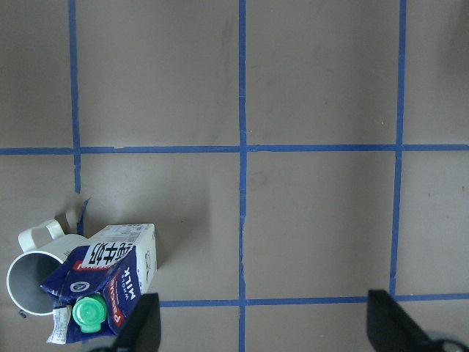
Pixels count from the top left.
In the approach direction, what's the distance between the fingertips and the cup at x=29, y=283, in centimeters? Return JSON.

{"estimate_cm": 27.7}

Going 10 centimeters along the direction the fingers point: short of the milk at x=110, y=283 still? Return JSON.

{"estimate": true}

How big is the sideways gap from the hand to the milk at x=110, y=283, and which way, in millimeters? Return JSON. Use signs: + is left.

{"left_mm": 138}

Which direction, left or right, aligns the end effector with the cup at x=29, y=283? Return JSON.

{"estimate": "left"}

